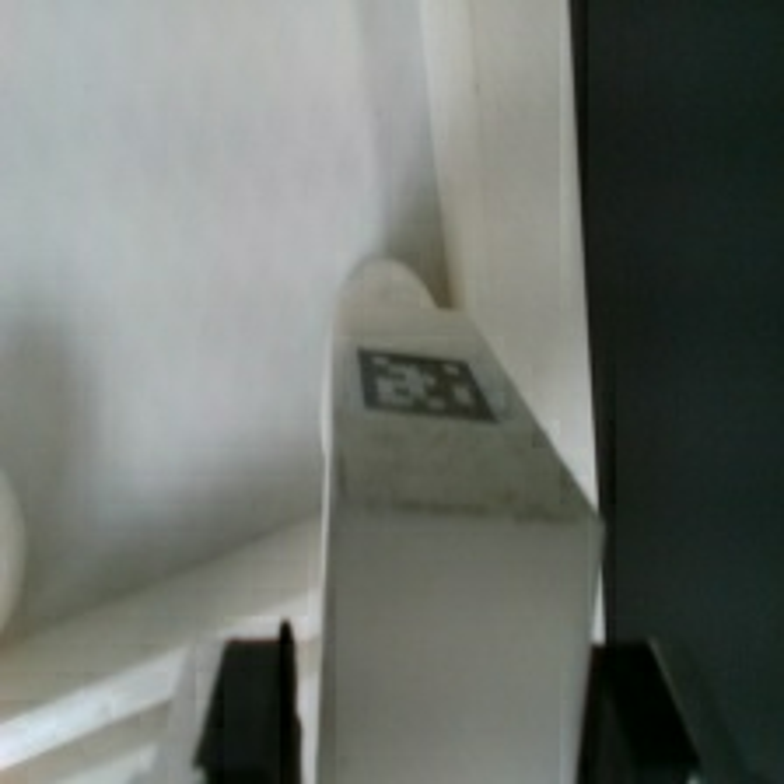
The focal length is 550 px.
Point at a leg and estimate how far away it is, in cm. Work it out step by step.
Location: (449, 526)
Edges: (331, 522), (600, 531)
Apparent size = √((600 − 331)² + (531 − 522)²) = 269 px
Real size ≈ 3.1 cm
Depth = focal length × real size / apparent size = 550 × 3.1 / 269 = 6.3 cm
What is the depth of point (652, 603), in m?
0.172
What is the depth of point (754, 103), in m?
0.151
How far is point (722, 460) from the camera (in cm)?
16.7
